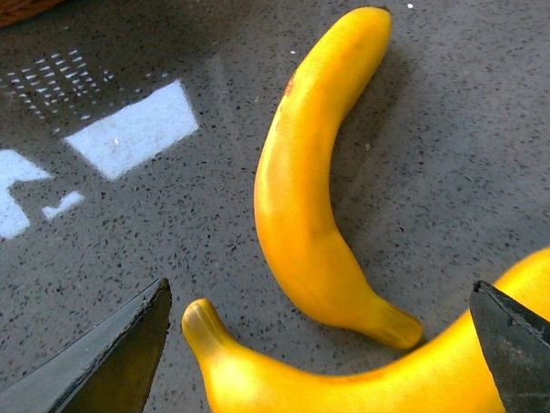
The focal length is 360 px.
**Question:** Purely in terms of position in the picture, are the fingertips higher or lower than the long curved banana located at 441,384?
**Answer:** The fingertips are higher in the picture.

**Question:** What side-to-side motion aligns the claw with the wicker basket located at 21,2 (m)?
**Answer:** The lateral move that lines the hand up with the wicker basket located at 21,2 is 0.165 meters left.

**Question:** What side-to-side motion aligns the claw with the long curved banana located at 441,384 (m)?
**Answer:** The lateral move that lines the hand up with the long curved banana located at 441,384 is 0.049 meters right.

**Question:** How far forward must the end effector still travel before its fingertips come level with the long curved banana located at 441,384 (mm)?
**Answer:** Along the tool axis, the long curved banana located at 441,384 sits beyond the tool tip by 9 millimeters.

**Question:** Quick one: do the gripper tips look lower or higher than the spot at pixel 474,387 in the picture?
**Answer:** The gripper tips are higher in the picture.

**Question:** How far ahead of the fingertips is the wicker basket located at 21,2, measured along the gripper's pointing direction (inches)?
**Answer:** The gripper's remaining advance to be level with the wicker basket located at 21,2 is 6.5 inches.

